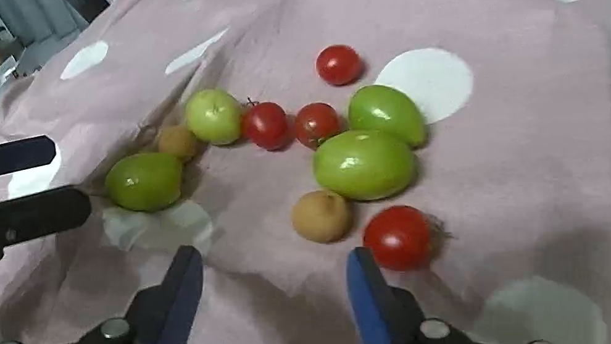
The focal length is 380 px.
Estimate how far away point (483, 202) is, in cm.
16.2
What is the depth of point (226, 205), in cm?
21.9
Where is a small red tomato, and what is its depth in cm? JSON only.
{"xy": [398, 235], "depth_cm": 15.1}
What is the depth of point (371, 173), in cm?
17.4
